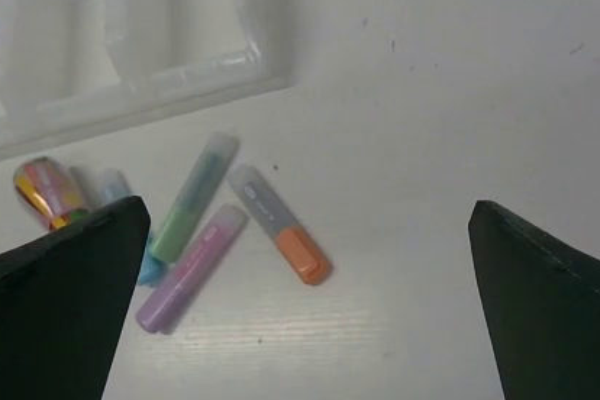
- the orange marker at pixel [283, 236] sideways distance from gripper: left 1.2 inches
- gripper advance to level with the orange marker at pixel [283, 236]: 5.8 inches
